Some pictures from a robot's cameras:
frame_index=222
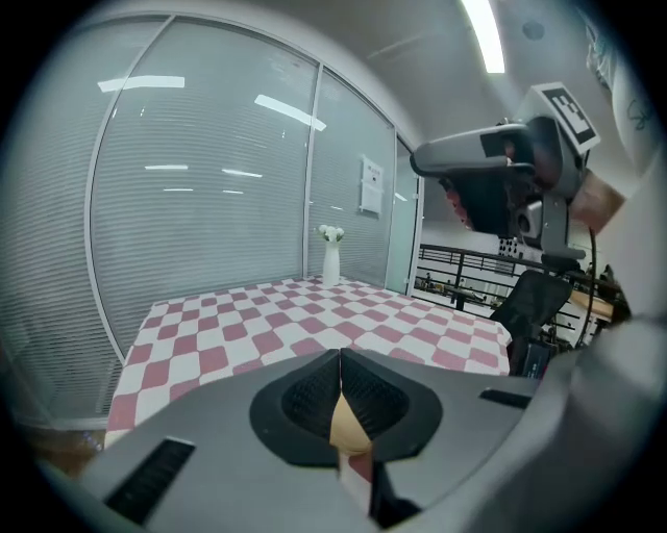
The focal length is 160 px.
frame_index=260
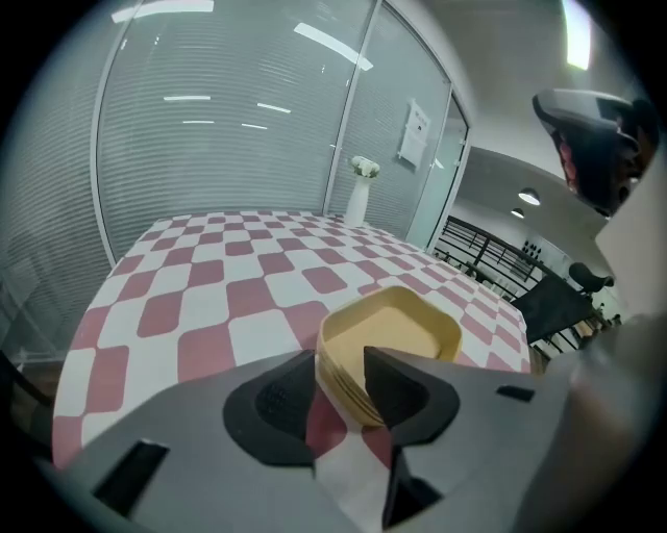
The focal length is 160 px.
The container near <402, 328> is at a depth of 19.7 cm.
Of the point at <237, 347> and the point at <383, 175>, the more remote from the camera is the point at <383, 175>.
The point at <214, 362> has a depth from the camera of 12.4 cm.
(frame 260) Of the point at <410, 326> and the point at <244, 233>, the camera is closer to the point at <410, 326>.
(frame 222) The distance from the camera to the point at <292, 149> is 74.4 cm.
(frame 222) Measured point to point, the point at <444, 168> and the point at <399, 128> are 220.7 cm apart.
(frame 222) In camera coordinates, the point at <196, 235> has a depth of 53.8 cm.
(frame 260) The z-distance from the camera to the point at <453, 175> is 165.4 cm.
